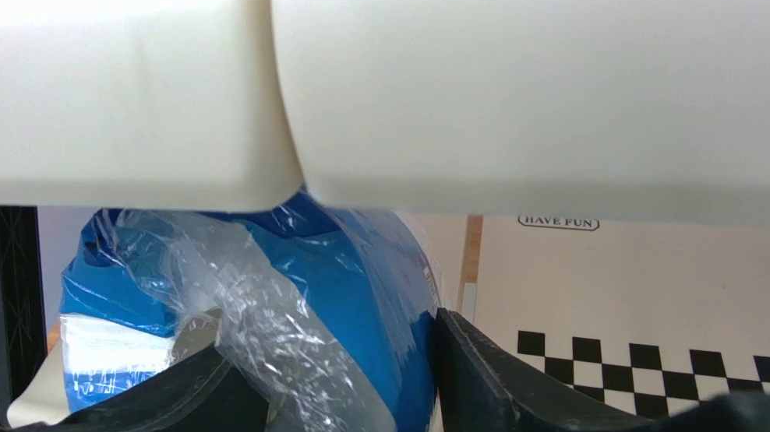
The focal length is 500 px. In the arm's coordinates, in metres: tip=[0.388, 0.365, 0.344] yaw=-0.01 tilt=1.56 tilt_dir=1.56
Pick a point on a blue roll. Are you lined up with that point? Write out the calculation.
Blue roll: pixel (352, 280)
Going straight down, the gripper lands at: (350, 324)
Offset right in the picture ≈ 0.008 m
Offset up in the picture ≈ -0.008 m, after correcting for the viewing angle (in raw pixels, the point is above the landing spot)
Picture right, in the arm's axes = (cos(yaw), sin(yaw)) = (cos(-0.01), sin(-0.01)) = (1.000, -0.010)
Picture up, in the arm's axes = (-sin(yaw), cos(yaw)) = (0.010, 1.000)
Move = offset right * picture right + offset up * picture up = 0.008 * (1.000, -0.010) + (-0.008) * (0.010, 1.000) = (0.008, -0.008) m
Target = tip + move = (0.388, 0.365) + (0.008, -0.008) = (0.396, 0.357) m
Distance to move = sqrt(0.008^2 + (-0.008)^2) = 0.011 m
Lined up (within 0.02 m)? 0.011 < 0.02, so yes
